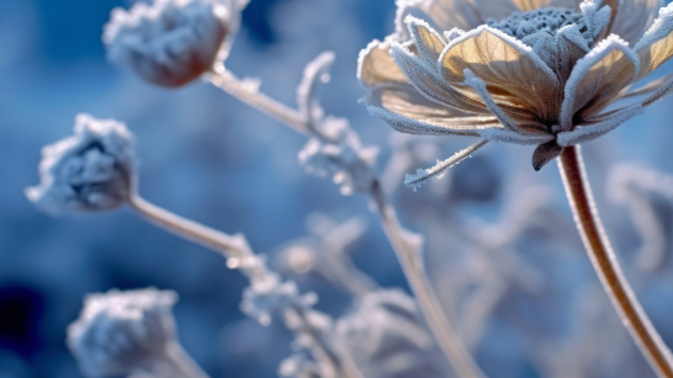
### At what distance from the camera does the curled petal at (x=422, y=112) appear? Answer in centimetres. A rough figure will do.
16 cm.

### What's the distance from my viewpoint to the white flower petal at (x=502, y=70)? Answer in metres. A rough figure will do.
0.15 m.

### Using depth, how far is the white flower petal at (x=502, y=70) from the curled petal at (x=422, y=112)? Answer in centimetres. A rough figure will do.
2 cm.

